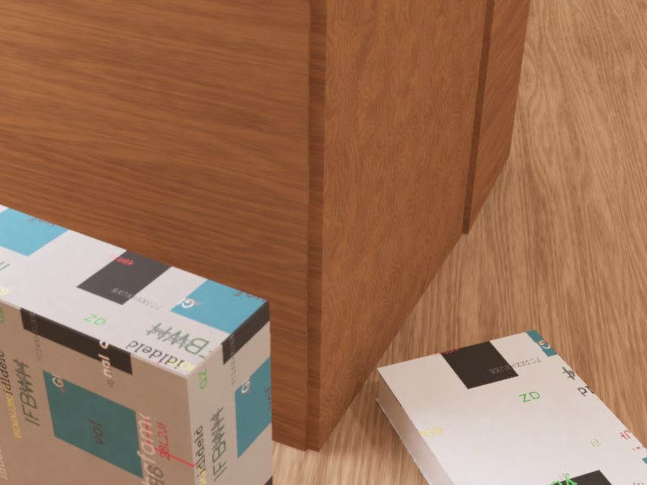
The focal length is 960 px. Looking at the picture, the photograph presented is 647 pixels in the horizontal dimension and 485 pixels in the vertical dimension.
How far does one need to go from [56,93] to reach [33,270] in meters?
0.18

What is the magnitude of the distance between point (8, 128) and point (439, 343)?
0.34 metres

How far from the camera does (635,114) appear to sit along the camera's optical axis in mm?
1072

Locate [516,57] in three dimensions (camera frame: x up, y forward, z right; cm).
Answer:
(17.1, 88.7, 17.8)

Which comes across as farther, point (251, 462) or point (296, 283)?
point (296, 283)

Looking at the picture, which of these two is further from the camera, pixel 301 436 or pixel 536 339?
pixel 536 339

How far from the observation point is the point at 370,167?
580mm

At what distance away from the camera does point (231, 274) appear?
573 millimetres

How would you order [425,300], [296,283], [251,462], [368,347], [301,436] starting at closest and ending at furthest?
1. [251,462]
2. [296,283]
3. [301,436]
4. [368,347]
5. [425,300]

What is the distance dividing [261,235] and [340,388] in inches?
5.51

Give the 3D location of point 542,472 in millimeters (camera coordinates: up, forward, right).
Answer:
(-137, 571, 130)

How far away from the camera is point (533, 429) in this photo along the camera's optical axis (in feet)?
1.98

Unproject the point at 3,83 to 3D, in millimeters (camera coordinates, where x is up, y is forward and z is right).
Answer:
(95, 577, -192)

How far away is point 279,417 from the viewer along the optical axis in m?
0.62

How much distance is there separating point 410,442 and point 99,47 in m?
0.31

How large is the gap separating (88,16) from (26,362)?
0.21 m

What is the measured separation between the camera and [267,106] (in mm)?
502

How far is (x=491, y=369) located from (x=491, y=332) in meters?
0.08

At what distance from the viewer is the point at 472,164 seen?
0.81 meters

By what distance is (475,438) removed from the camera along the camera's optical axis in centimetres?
59.5

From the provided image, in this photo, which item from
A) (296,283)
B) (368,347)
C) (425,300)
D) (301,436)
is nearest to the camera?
(296,283)

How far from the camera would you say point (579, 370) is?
0.70 metres
